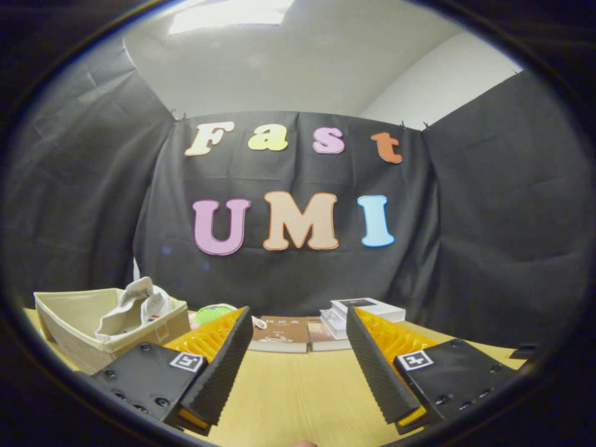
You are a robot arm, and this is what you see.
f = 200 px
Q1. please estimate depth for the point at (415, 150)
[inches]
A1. 43.6

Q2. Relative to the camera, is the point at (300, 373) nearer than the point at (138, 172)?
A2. yep

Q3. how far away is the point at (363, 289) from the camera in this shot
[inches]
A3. 34.8

